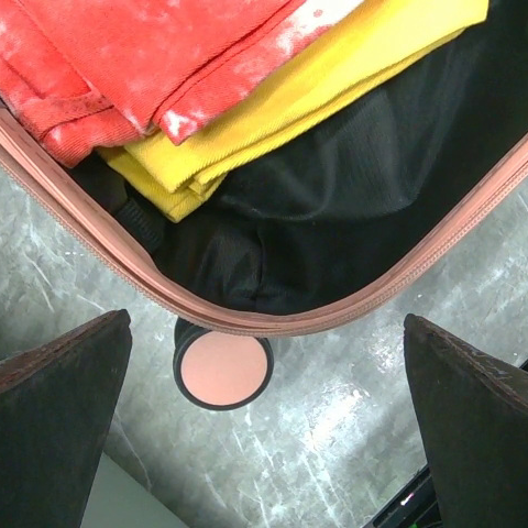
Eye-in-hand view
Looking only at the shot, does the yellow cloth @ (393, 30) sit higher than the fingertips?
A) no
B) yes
B)
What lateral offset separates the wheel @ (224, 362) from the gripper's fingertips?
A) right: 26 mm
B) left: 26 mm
B)
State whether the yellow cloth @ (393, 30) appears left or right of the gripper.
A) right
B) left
A)
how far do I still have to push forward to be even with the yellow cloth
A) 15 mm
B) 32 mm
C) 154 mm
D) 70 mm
C)
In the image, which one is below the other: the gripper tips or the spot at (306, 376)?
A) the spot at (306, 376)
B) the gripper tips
A)
